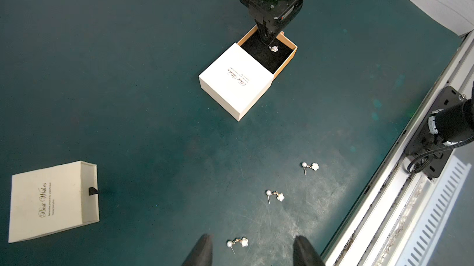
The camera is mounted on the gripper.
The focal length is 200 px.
Does the box at [53, 203] sit on the left-hand side of the gripper in this picture? yep
How much does the wrist need to advance for the fingertips to be even with the box at [53, 203] (centimetres)? 12.4
